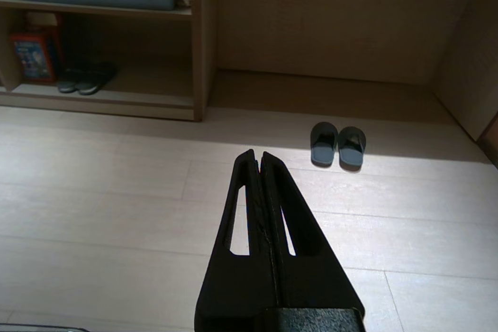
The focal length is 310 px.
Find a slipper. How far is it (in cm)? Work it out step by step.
Position in the image: (322, 131)
Opposite edges: (311, 144), (336, 144)
Size in pixels = 336 - 311 = 25 px
True size ≈ 10.1 cm
Depth = focal length · true size / size in pixels = 310 · 10.1 / 25 = 125.2 cm
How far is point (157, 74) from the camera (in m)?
1.463
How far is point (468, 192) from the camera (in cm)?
108.4
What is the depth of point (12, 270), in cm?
78.8
